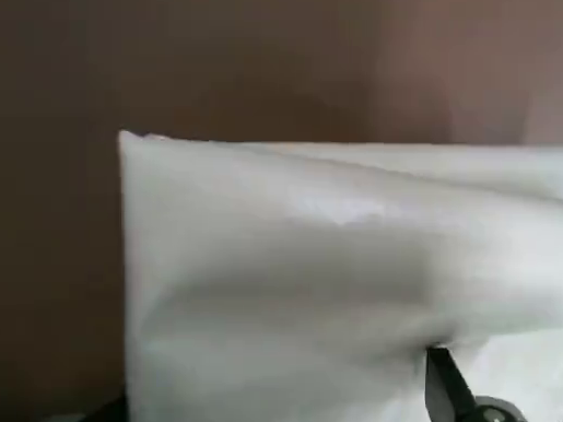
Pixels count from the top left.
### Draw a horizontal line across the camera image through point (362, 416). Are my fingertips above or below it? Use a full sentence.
The fingertips appear above point (362, 416) in the camera image.

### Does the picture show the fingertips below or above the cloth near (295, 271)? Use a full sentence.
In the picture, the fingertips are below the cloth near (295, 271).

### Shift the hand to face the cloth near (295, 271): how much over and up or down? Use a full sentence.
To aim the arm at the cloth, jog it 0.0 cm to the left and 4.3 cm up.

